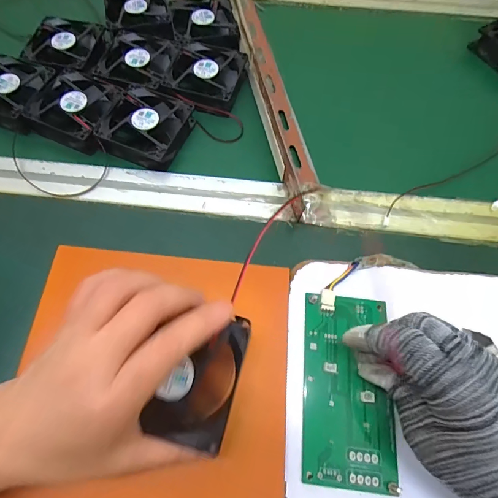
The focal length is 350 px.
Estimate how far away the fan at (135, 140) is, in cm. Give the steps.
Endpoints: (107, 114), (184, 143)
True size ~ 8.9 cm
Apparent size = sqrt((184 - 107)**2 + (143 - 114)**2) = 82 px
Depth = focal length * true size / apparent size = 350 * 8.9 / 82 = 38.0 cm
